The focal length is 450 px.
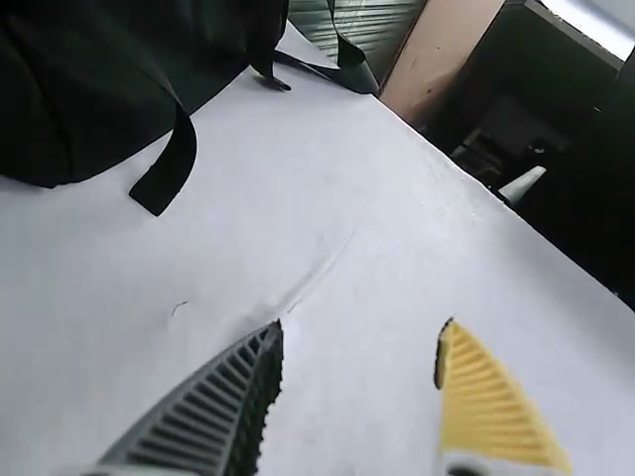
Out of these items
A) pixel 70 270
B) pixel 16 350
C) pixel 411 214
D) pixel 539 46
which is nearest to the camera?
pixel 16 350

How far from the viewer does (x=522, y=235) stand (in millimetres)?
429

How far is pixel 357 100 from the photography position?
1.532 ft

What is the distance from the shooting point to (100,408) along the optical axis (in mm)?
207

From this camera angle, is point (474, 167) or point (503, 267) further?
point (474, 167)

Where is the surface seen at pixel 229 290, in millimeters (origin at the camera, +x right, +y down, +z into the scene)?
(-54, 32, 272)

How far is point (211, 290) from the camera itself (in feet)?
0.88

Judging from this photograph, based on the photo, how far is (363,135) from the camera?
1.416ft

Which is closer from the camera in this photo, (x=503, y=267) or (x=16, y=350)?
(x=16, y=350)

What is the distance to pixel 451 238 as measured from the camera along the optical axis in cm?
38.4

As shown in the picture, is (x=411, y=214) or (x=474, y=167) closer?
(x=411, y=214)

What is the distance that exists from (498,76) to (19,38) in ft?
4.62

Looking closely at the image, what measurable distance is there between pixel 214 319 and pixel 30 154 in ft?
0.46

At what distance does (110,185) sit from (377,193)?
0.21m

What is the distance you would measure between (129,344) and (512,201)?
56.3 centimetres

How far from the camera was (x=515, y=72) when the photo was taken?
134.1 centimetres

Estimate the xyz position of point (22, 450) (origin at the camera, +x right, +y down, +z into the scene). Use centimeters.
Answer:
(-12.4, 8.9, 18.6)

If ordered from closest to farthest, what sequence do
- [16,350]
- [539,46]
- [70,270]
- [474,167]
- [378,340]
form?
[16,350]
[70,270]
[378,340]
[539,46]
[474,167]

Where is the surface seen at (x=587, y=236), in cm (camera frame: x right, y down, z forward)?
(31.0, -0.2, 51.8)

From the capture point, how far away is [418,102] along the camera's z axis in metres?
1.14

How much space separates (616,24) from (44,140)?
1.74 m

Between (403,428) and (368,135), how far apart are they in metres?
0.27

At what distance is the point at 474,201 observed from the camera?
0.43 m
